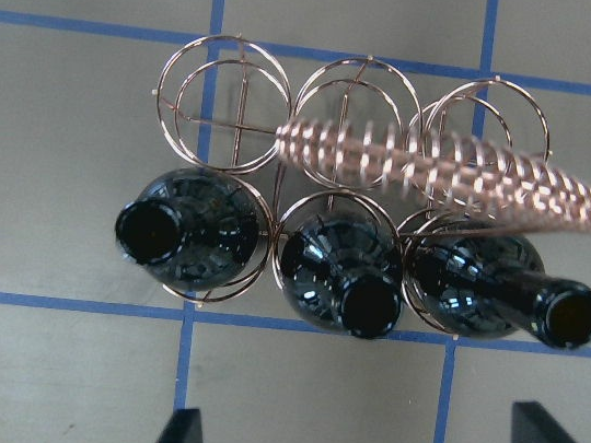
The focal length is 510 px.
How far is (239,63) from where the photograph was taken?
0.438 m

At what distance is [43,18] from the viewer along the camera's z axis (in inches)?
17.07

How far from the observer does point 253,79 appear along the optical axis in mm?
439

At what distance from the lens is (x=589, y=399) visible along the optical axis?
0.461 m

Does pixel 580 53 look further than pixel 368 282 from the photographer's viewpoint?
Yes

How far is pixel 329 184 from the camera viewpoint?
1.446ft

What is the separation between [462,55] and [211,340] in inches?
13.21

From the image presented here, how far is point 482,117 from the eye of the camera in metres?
0.444

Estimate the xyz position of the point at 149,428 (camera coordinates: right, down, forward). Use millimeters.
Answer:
(-131, 185, 457)

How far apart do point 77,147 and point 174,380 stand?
22.0 cm

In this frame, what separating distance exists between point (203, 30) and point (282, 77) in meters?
0.078

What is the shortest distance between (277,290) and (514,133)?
0.254 metres

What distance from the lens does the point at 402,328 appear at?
0.454 meters

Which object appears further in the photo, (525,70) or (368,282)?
(525,70)

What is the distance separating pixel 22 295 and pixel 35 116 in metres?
0.155

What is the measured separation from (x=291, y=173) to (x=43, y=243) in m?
0.223

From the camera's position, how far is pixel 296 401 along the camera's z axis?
18.00 inches

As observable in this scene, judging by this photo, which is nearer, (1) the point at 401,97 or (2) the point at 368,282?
(2) the point at 368,282

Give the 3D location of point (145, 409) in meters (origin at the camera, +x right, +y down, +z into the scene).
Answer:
(-0.134, 0.168, 0.456)

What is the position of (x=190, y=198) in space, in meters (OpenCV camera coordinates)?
(-0.050, -0.011, 0.247)

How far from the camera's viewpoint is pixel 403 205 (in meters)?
0.447
